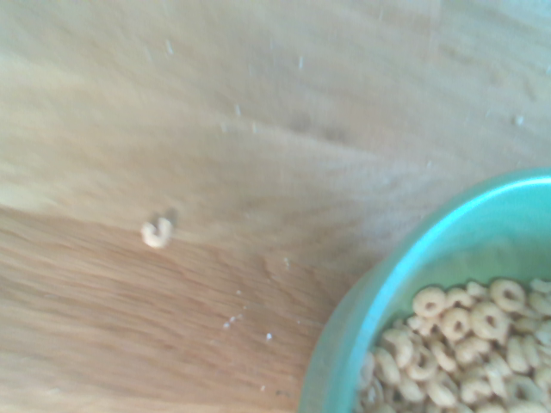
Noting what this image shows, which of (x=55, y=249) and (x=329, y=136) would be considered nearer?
(x=55, y=249)

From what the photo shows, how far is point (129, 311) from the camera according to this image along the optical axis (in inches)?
6.28

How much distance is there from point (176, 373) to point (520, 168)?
0.549ft

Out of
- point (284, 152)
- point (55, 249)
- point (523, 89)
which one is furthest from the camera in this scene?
point (523, 89)

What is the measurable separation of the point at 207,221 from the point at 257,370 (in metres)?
0.051

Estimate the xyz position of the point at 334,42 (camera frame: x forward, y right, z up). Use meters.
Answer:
(0.211, 0.023, 0.064)

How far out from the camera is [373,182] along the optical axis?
0.202 m

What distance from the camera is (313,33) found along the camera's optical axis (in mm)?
209

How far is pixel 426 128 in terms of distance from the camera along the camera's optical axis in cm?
21.7

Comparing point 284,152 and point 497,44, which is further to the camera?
point 497,44

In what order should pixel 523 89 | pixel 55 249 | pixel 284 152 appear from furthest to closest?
pixel 523 89
pixel 284 152
pixel 55 249

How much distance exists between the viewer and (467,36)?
9.27 inches

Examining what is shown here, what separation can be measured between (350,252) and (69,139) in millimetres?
103

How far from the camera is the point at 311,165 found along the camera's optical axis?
0.194m

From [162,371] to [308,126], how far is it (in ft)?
0.330

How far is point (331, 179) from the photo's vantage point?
0.643 feet

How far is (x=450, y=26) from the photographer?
233 millimetres

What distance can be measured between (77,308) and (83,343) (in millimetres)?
10

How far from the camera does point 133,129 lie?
0.175 m

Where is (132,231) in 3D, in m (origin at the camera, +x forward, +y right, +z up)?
(0.166, -0.046, -0.009)

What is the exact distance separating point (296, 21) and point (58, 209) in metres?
0.115

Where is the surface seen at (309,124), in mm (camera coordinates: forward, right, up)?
(198, 12, 30)

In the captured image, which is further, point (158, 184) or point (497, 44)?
point (497, 44)
